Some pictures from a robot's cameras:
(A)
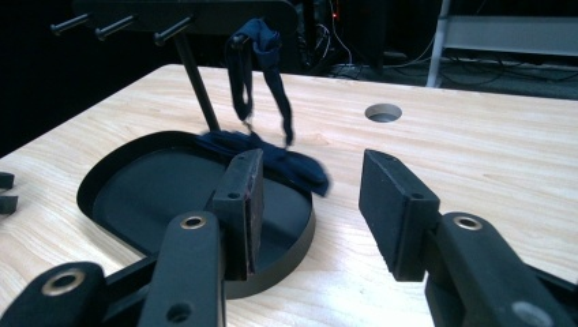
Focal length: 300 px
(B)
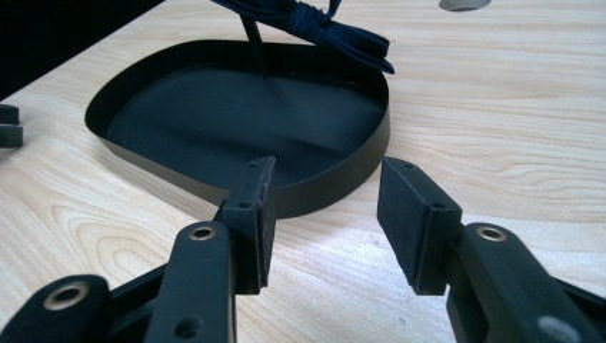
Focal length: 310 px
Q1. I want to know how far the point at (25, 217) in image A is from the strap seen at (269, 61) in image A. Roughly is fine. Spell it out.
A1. Thirty-nine centimetres

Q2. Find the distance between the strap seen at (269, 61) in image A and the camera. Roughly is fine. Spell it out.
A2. Twenty centimetres

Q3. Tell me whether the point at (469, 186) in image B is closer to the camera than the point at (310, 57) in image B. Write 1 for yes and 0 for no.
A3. 1

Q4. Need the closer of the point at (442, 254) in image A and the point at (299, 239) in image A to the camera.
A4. The point at (442, 254) in image A

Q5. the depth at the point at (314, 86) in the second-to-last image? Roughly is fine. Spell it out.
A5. Fifty centimetres

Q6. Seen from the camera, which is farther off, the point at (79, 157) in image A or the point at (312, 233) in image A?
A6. The point at (79, 157) in image A

